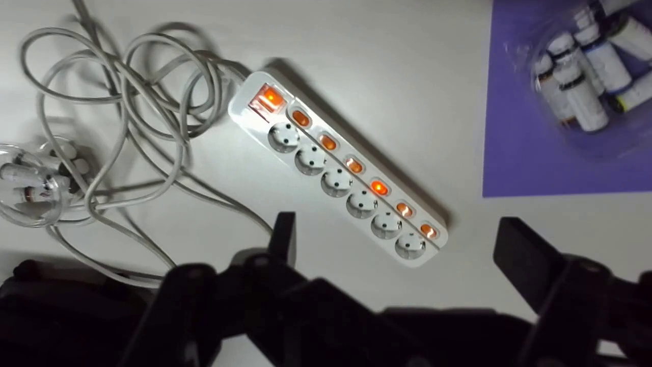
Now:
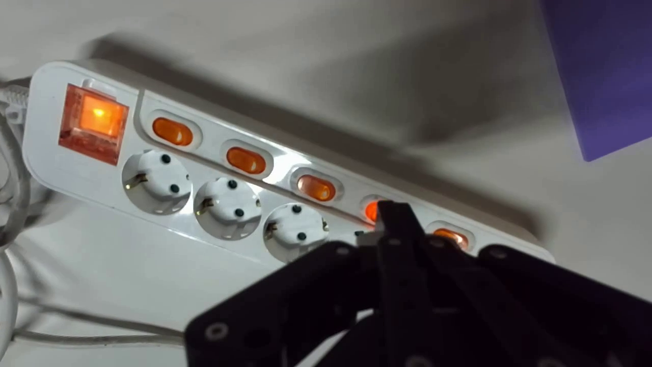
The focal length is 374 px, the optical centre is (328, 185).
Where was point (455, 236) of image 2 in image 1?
[405, 208]
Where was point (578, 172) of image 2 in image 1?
[478, 201]
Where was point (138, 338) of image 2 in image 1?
[230, 205]
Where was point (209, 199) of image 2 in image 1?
[300, 151]
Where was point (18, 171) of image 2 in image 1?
[217, 106]
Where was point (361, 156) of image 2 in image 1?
[378, 157]
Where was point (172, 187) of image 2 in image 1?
[285, 140]
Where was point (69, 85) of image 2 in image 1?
[264, 83]
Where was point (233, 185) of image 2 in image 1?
[314, 149]
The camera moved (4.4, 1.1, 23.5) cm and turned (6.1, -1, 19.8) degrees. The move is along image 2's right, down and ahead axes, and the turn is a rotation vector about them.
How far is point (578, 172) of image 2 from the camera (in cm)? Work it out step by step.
Match in image 1: (478, 201)
Lens distortion: small
Without the rotation = (478, 201) rotated by (-6.1, 1, -19.8) degrees = (489, 187)
Parallax in x = 489 - 578 = -89 px
Pixels from centre = 489 - 328 = 161 px
Depth = (focal length * move right - pixels from centre * move ahead) / parallax = (374 * 4.4 - 161 * 23.5) / (-89) = (1645.6 - 3783.5) / (-89) = -2137.9 / (-89) = 24.0 cm
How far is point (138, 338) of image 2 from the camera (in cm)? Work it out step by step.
Match in image 1: (230, 205)
Lens distortion: small
Without the rotation = (230, 205) rotated by (-6.1, 1, -19.8) degrees = (255, 276)
Parallax in x = 255 - 138 = 117 px
Pixels from centre = 255 - 328 = -73 px
Depth = (focal length * move right - pixels from centre * move ahead) / parallax = (374 * 4.4 - (-73) * 23.5) / 117 = (1645.6 - (-1715.5)) / 117 = 3361.1 / 117 = 28.7 cm
